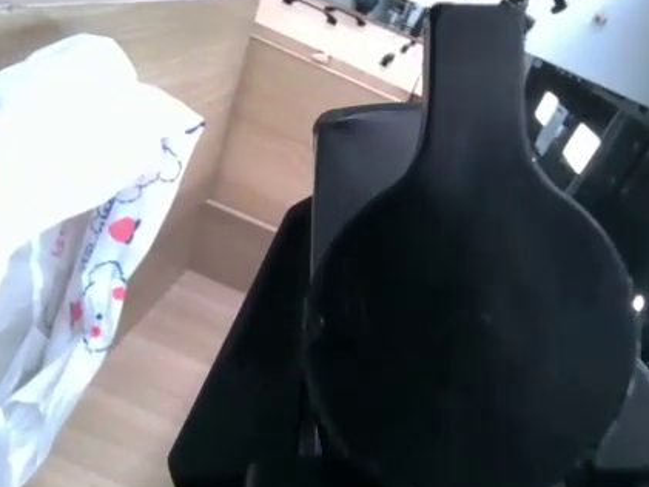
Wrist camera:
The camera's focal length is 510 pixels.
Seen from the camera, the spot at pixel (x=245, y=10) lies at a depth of 64.5 cm.
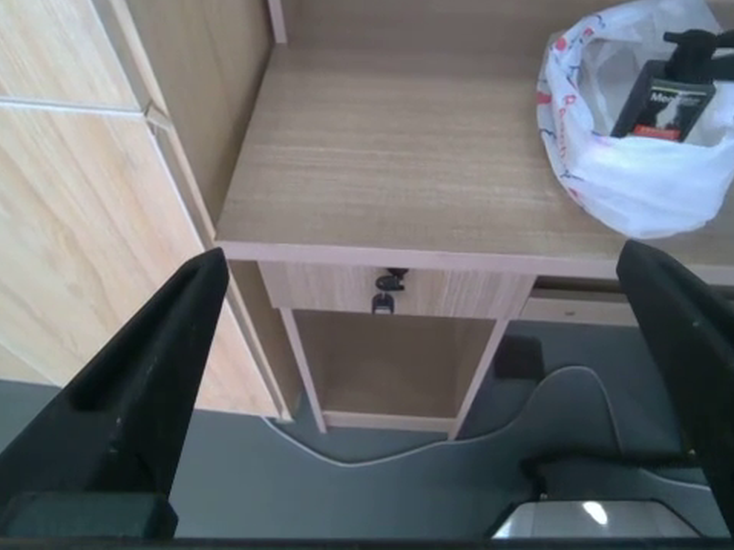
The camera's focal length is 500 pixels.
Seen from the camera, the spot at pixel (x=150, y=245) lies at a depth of 55.9 cm.
